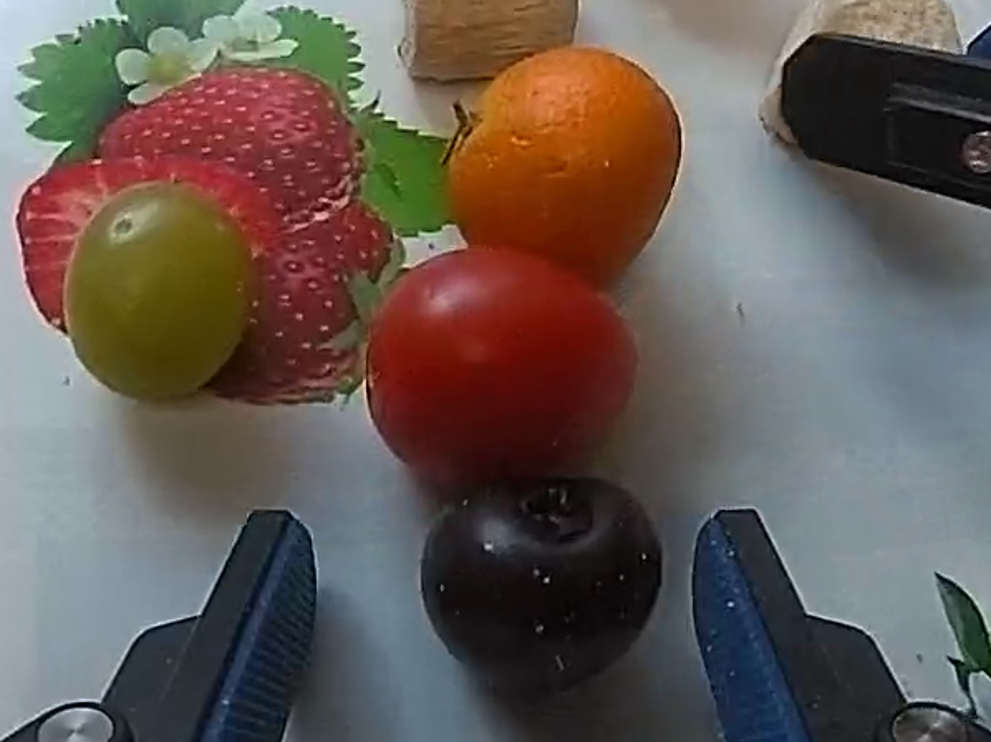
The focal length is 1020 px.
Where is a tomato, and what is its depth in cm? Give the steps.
Location: (501, 363)
Edge pixels: (366, 382), (632, 344)
Span in pixels = sqrt((632 - 366)^2 + (382 - 344)^2) = 269 px
Actual span: about 3.3 cm
Depth = focal length * actual span / span in pixels = 1020 * 3.3 / 269 = 12.5 cm
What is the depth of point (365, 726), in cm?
11.7
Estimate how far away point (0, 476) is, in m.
0.12
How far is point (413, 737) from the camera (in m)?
0.12
